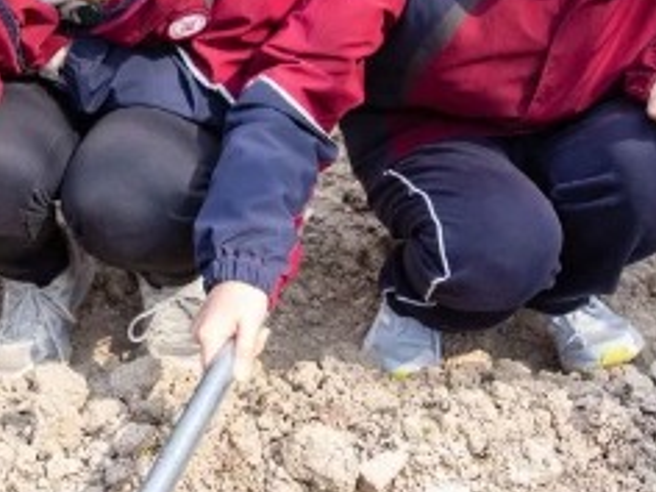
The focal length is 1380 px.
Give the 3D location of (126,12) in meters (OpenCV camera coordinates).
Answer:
(-0.30, -0.35, 2.01)

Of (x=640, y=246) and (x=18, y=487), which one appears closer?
(x=18, y=487)

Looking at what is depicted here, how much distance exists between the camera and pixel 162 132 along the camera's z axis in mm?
2063

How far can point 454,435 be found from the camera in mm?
1883

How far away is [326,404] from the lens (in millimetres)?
1935

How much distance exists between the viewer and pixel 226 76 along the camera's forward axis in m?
2.11

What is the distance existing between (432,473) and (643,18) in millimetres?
748

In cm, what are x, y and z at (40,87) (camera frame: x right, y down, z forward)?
(-46, -25, 217)

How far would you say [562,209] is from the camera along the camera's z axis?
2159 mm

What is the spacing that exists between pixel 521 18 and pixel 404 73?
189 millimetres

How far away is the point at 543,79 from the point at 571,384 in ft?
1.46

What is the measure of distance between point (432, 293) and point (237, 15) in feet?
1.65

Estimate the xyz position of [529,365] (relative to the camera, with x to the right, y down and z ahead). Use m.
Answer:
(0.32, 0.19, 2.31)

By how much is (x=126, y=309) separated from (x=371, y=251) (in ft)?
1.58

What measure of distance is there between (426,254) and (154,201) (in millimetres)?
405

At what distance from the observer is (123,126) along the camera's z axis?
6.79 feet

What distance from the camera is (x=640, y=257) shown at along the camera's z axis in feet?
7.33

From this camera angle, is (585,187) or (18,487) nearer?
(18,487)

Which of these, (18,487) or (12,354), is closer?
(18,487)

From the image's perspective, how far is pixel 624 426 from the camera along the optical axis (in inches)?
76.0

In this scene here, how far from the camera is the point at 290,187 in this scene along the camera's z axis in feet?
5.90
